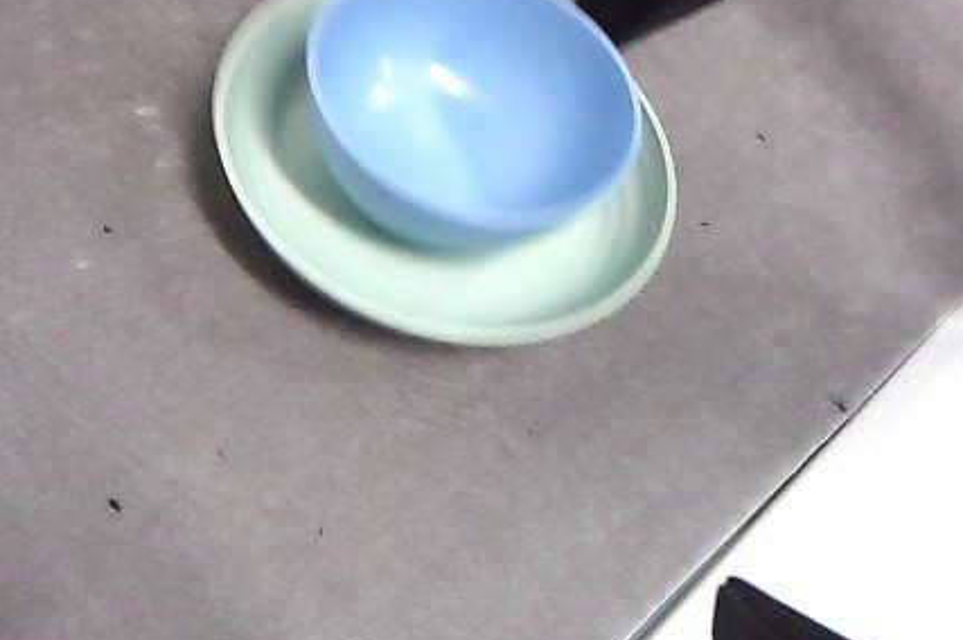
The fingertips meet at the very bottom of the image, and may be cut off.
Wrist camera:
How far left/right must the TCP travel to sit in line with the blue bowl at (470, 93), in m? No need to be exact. Close to 0.06m right.
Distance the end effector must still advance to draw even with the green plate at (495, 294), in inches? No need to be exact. 13in from the fingertips.
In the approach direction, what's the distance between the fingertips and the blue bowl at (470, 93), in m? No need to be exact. Approximately 0.38m.
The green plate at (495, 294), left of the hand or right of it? For the green plate at (495, 294), it's right.
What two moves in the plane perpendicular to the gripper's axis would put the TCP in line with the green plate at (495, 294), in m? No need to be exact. It's 0.07m right and 0.05m down.
